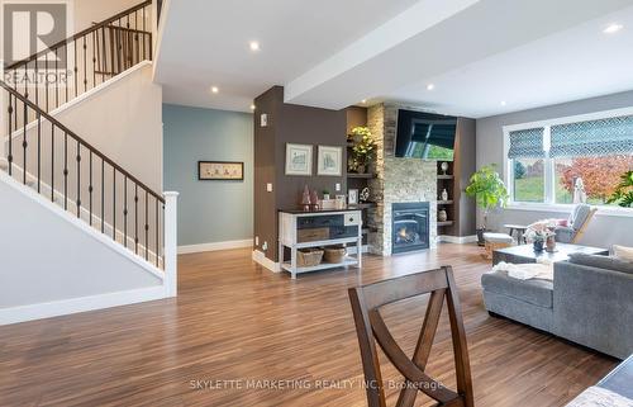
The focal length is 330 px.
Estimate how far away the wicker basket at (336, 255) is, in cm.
510.9
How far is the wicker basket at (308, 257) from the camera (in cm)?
487.5
